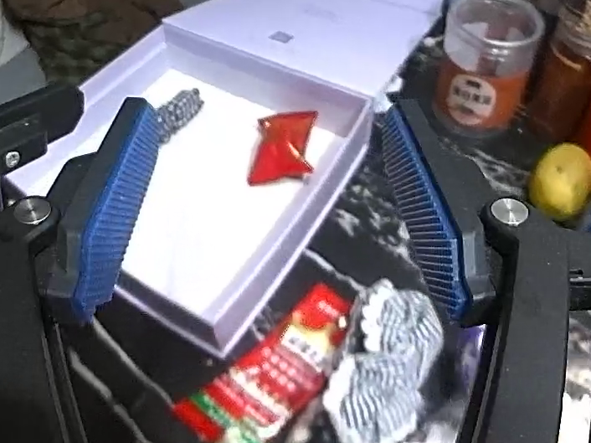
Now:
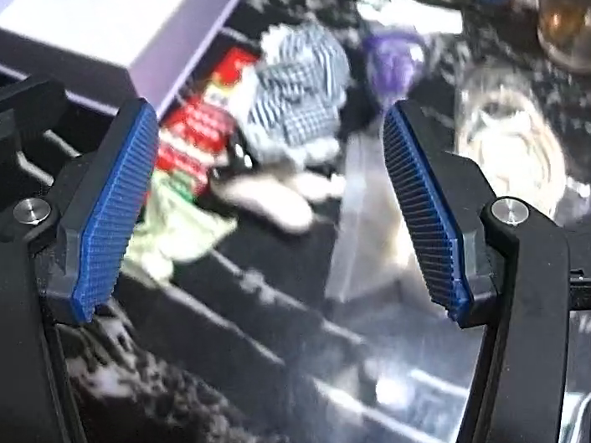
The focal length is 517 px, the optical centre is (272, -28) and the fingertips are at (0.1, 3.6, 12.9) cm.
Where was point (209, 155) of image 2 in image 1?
[283, 408]
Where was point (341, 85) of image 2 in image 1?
[432, 360]
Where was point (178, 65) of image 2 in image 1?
[257, 295]
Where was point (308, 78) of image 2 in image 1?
[406, 371]
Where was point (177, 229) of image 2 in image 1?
out of view
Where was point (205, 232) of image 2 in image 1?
out of view
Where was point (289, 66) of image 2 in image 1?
[389, 359]
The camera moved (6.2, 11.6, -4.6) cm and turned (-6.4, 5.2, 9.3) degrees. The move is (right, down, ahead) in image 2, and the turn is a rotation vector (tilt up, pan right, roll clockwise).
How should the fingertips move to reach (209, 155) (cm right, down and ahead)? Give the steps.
In image 1: (283, 408)
Lens distortion: too large to triangulate
Depth by eye ≈ 30.0 cm
Right of the camera ≈ -3.8 cm
Down from the camera ≈ 11.1 cm
Offset = (right, down, depth) - fingertips = (-3.8, 11.1, 30.0) - (0.1, 3.6, 12.9) = (-3.9, 7.5, 17.1) cm
Would the fingertips close on that exact spot? no
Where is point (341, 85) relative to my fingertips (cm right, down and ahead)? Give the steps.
In image 1: (432, 360)
Lens distortion: too large to triangulate
Depth by eye ≈ 30.6 cm
Right of the camera ≈ 4.2 cm
Down from the camera ≈ 6.8 cm
Offset = (right, down, depth) - fingertips = (4.2, 6.8, 30.6) - (0.1, 3.6, 12.9) = (4.1, 3.2, 17.7) cm
Would the fingertips close on that exact spot? no
